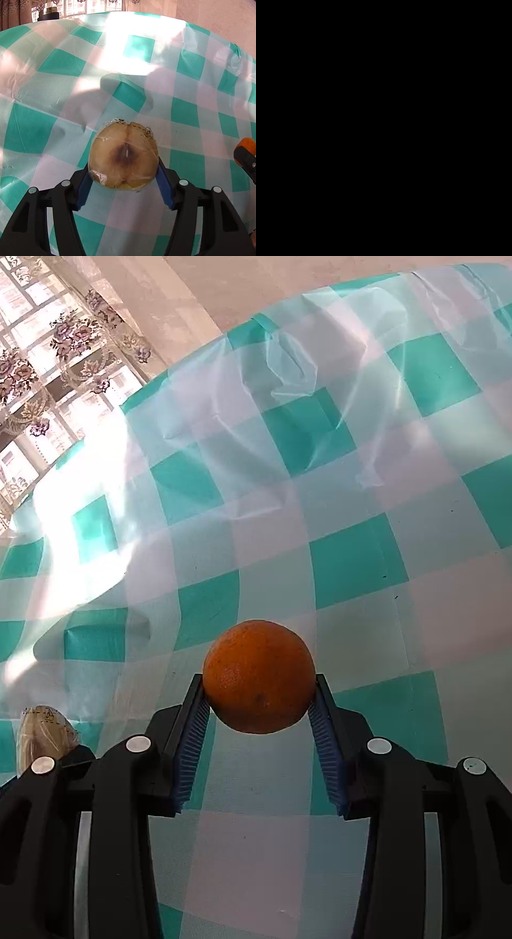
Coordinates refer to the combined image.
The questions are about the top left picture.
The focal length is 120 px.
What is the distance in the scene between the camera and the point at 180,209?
54 millimetres

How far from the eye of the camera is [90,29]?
18.6 cm

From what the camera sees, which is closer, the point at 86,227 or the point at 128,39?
the point at 86,227

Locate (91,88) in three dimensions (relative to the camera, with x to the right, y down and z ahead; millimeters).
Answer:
(-43, -48, 138)

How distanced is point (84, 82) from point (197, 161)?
180mm

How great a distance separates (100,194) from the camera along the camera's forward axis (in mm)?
117

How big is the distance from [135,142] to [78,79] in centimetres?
9.9

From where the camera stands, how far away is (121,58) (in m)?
0.204

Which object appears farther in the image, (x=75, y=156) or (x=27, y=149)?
(x=75, y=156)

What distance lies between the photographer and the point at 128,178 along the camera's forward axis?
8.8 centimetres

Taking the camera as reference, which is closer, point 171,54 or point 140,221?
point 140,221

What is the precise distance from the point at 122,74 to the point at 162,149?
13.9cm

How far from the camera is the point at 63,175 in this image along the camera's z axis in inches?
4.98

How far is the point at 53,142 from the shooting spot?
131 millimetres

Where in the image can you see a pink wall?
[224, 17]

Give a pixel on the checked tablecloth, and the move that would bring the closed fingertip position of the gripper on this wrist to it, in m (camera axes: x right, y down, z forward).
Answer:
[46,78], offset (-0.085, -0.091, -0.027)

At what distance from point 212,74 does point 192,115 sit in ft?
0.375

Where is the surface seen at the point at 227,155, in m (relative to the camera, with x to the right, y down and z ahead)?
(0.169, 0.046, 0.149)

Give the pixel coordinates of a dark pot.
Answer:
(49,14)

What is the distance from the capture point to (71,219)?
1.72 inches
